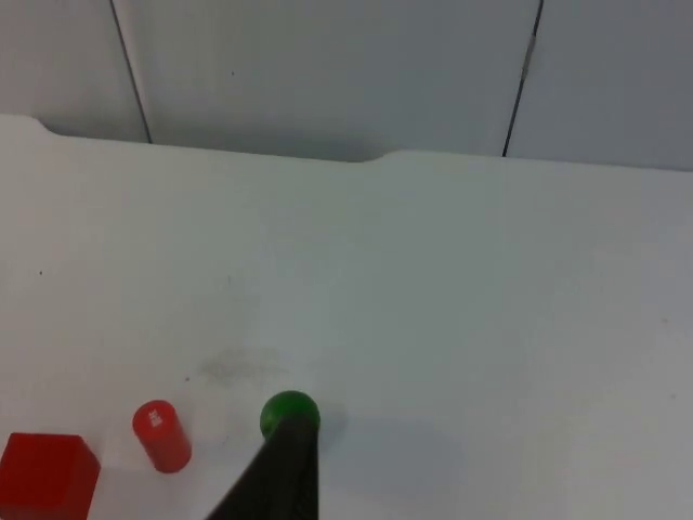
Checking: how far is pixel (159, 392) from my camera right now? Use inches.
20.9 in.
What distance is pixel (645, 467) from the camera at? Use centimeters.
49.7 cm.
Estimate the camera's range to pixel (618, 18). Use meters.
0.592 m.
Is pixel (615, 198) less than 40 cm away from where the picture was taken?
No.
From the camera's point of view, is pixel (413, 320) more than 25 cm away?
Yes.
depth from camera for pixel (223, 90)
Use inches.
27.7 in.
